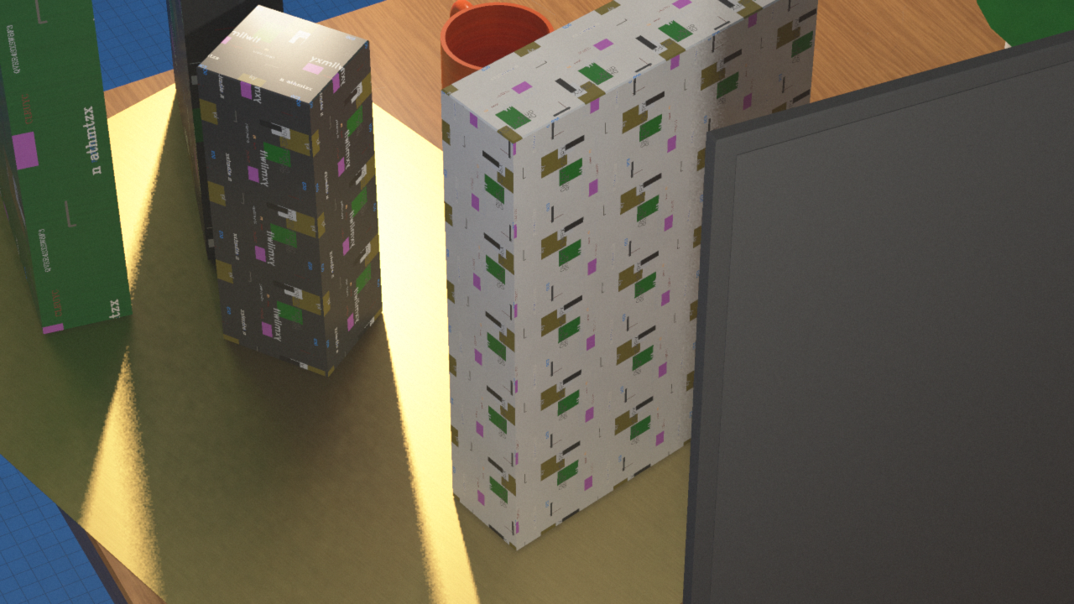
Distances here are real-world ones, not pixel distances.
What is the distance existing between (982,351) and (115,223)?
25.02 inches

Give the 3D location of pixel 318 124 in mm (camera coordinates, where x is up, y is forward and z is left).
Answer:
(97, 1568, 119)

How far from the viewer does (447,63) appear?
1.794 m

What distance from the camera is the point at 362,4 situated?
3141mm

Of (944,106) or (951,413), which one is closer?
(944,106)

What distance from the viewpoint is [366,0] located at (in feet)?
10.324

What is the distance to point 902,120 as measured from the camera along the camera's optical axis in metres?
1.109

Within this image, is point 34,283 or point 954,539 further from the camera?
point 34,283

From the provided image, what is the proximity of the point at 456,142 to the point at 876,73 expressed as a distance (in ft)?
1.789

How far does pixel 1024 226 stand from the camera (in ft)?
3.869

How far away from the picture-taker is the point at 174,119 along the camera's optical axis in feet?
6.126

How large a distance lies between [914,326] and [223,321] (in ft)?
2.018

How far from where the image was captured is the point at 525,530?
5.187 feet

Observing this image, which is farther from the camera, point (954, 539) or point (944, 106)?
point (954, 539)

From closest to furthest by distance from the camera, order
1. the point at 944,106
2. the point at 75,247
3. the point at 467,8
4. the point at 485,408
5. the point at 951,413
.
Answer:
the point at 944,106
the point at 951,413
the point at 485,408
the point at 75,247
the point at 467,8

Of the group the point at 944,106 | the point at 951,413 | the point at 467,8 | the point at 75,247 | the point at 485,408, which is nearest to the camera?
the point at 944,106

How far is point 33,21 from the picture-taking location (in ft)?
5.141

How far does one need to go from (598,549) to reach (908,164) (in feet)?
1.679

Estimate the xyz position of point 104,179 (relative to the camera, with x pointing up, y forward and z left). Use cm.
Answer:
(7.0, 165.4, 24.9)

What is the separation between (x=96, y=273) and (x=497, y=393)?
1.005 feet

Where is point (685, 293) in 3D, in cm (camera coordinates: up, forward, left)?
(0.5, 156.2, -8.1)

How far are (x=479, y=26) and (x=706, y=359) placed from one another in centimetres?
71.9

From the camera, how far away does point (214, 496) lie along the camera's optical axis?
1618 millimetres
